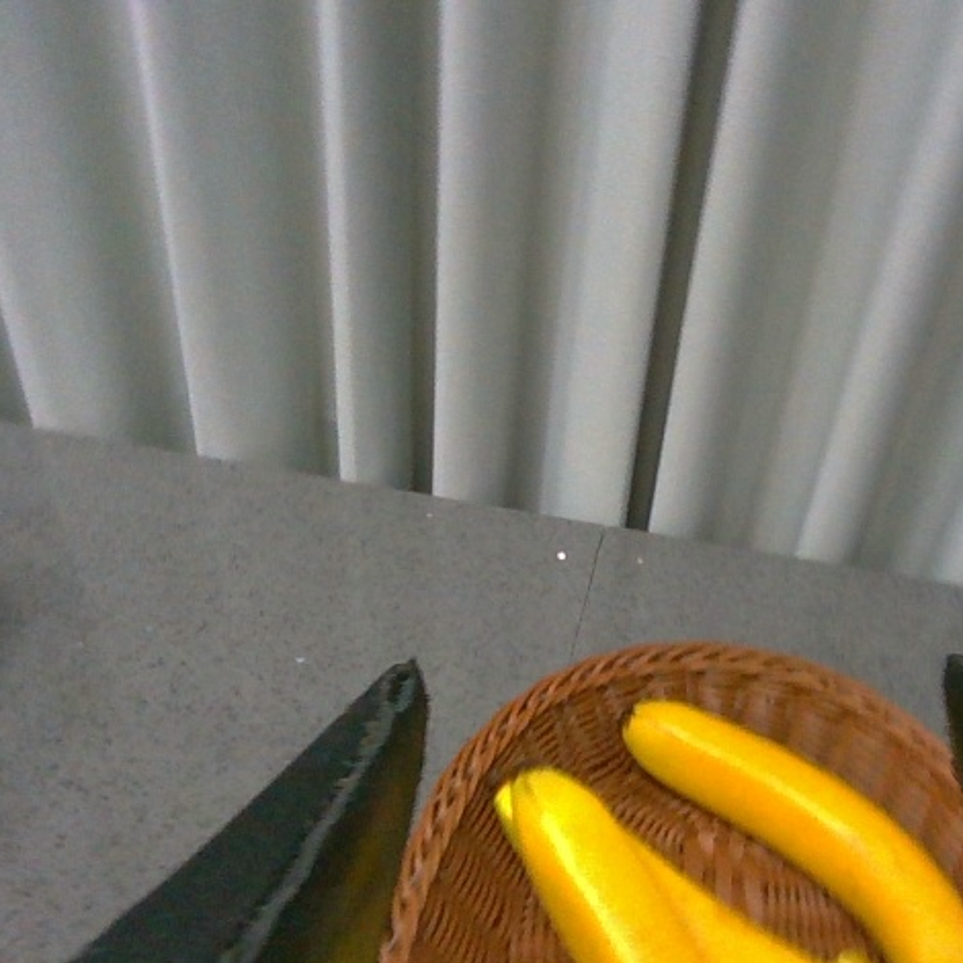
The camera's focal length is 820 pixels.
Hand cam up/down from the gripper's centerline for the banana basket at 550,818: Down
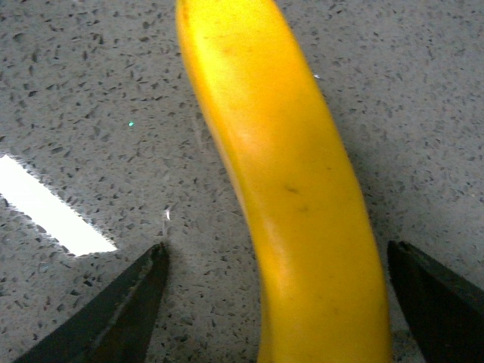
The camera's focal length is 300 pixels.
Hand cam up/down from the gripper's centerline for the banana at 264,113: Up
